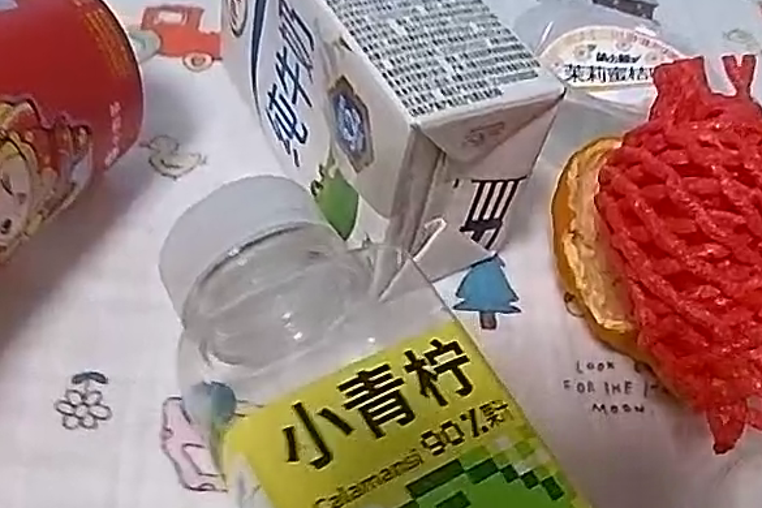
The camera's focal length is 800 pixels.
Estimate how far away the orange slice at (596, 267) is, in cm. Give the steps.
Real span ≈ 5.5 cm
Endpoints: (579, 147), (608, 347)
Span in the image = √((608 - 579)² + (347 - 147)²) = 202 px
Depth = focal length × real span / span in the image = 800 × 5.5 / 202 = 21.8 cm
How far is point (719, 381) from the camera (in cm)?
16.8
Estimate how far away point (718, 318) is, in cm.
16.6
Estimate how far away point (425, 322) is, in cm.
15.5
